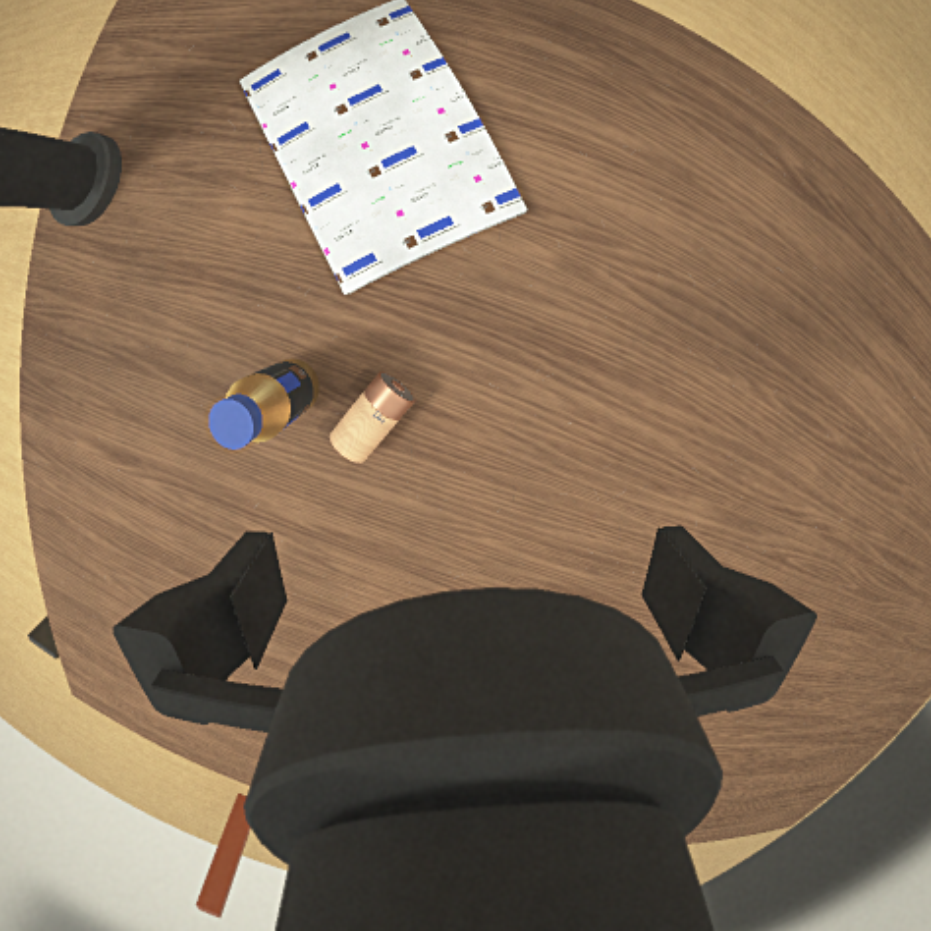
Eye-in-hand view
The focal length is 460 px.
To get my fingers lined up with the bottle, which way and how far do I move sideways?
11.3 centimetres left.
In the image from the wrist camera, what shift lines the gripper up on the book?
5.1 centimetres left, then 18.1 centimetres up.
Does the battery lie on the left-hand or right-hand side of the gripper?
Left.
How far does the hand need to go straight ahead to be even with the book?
22.0 centimetres.
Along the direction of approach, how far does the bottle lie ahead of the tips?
14.7 centimetres.
